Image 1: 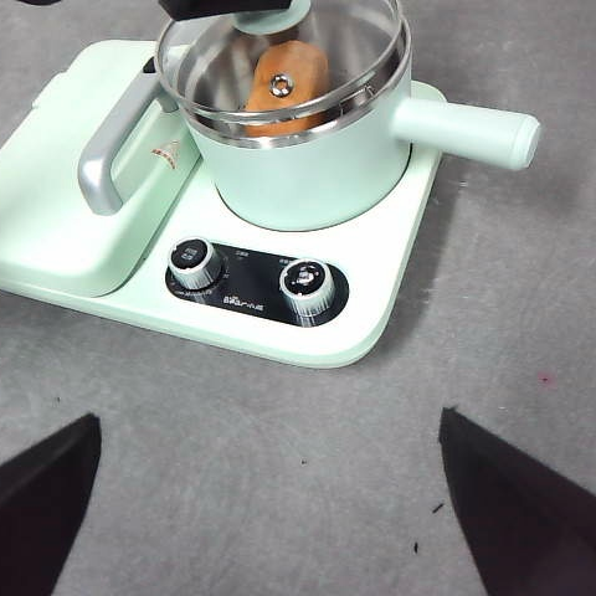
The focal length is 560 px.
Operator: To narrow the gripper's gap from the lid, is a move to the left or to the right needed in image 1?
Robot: Left
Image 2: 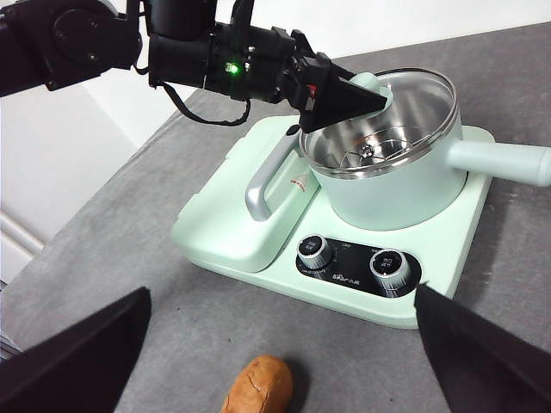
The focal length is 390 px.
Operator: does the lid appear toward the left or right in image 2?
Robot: Right
